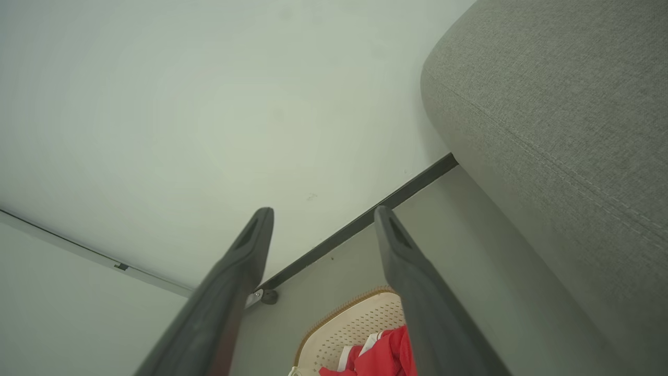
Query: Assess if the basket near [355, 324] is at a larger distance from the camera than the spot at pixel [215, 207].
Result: No
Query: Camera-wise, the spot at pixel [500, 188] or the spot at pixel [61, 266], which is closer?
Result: I'd say the spot at pixel [500, 188].
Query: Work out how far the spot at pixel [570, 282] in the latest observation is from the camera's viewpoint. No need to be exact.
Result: Somewhere near 256 mm.
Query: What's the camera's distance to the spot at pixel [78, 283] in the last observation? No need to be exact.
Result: Roughly 720 mm.
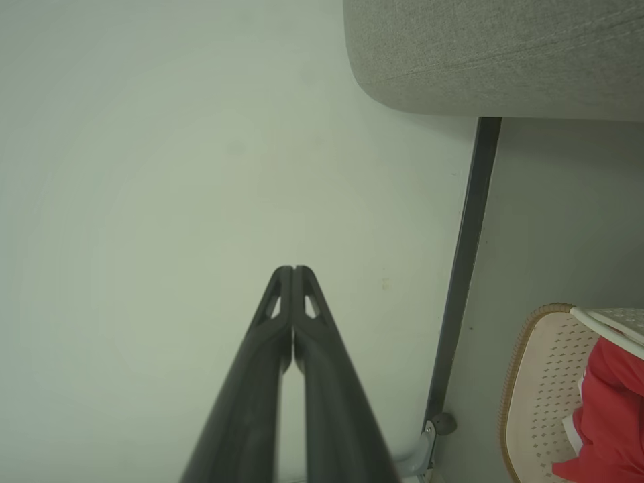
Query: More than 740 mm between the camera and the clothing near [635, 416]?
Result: No
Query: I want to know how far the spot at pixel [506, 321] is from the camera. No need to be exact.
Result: Somewhere near 648 mm.
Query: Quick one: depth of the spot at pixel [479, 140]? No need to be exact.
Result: Depth: 646 mm.
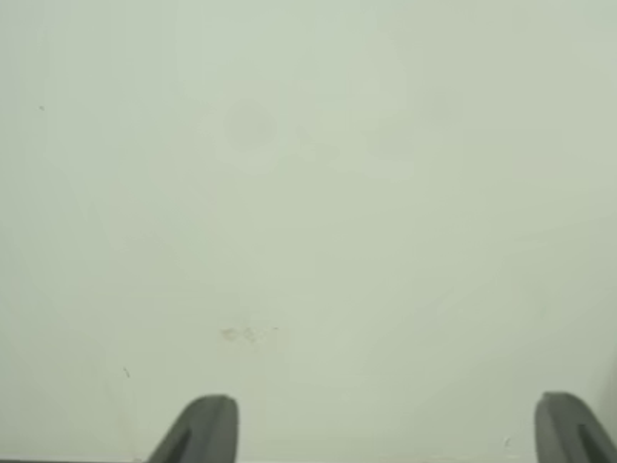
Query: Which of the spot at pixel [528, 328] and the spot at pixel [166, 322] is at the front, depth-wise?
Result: I'd say the spot at pixel [528, 328].
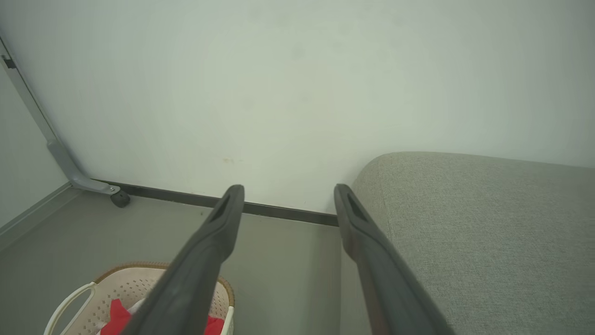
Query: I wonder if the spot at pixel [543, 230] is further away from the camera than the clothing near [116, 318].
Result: No
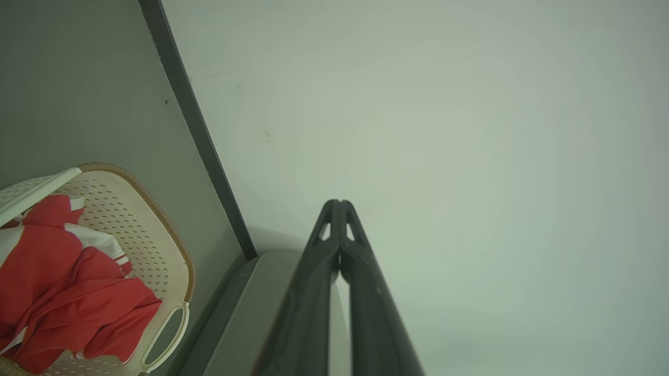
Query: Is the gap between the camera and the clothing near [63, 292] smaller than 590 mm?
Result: Yes
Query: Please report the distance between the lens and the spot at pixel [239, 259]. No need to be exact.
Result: Roughly 890 mm from the viewpoint.
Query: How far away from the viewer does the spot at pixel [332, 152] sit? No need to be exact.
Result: 631 mm.
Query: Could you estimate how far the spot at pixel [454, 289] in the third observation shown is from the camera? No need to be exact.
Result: Roughly 604 mm.
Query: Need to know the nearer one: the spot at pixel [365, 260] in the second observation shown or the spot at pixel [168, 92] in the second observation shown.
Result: The spot at pixel [168, 92] in the second observation shown, by the look of it.
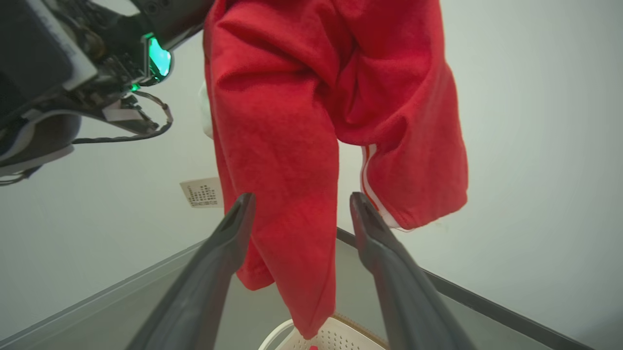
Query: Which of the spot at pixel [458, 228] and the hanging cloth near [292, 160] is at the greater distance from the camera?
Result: Probably the spot at pixel [458, 228].
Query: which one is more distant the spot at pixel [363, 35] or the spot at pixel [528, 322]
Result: It's the spot at pixel [528, 322].
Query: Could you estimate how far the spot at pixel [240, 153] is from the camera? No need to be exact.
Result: The spot at pixel [240, 153] sits about 133 mm away.
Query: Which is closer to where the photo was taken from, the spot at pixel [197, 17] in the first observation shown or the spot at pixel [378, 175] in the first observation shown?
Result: The nearer one is the spot at pixel [197, 17] in the first observation shown.
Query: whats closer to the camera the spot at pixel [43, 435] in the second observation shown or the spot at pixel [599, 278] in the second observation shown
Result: The spot at pixel [599, 278] in the second observation shown is in front.
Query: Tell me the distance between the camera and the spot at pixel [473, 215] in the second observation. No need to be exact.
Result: 697 mm from the camera.
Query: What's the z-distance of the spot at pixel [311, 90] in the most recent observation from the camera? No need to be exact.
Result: I'd say 137 mm.
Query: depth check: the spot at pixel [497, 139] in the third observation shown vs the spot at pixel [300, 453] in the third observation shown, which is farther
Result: Farther: the spot at pixel [300, 453] in the third observation shown
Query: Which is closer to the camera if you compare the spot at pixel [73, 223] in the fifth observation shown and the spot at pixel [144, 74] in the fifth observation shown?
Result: The spot at pixel [73, 223] in the fifth observation shown is nearer the lens.
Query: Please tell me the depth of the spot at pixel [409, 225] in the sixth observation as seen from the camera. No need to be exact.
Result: It's roughly 152 mm from the lens.
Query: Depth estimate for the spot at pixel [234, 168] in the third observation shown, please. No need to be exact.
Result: Somewhere near 622 mm.
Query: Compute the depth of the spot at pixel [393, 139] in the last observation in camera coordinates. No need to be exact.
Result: Maybe 132 mm.
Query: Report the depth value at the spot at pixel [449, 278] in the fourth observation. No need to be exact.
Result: Somewhere near 239 mm.
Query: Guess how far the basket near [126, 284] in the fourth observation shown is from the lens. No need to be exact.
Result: Close to 476 mm.
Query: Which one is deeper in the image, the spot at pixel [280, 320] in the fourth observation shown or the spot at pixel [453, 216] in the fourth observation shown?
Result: The spot at pixel [280, 320] in the fourth observation shown sits farther back.
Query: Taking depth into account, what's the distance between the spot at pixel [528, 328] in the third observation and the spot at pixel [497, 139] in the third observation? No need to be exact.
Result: ~157 mm
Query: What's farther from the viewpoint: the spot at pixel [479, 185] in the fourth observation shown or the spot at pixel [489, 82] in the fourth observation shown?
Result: The spot at pixel [489, 82] in the fourth observation shown is farther.
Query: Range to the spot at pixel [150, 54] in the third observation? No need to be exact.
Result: 605 mm, roughly.
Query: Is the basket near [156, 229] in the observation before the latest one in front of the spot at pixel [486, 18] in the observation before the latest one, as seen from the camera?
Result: Yes
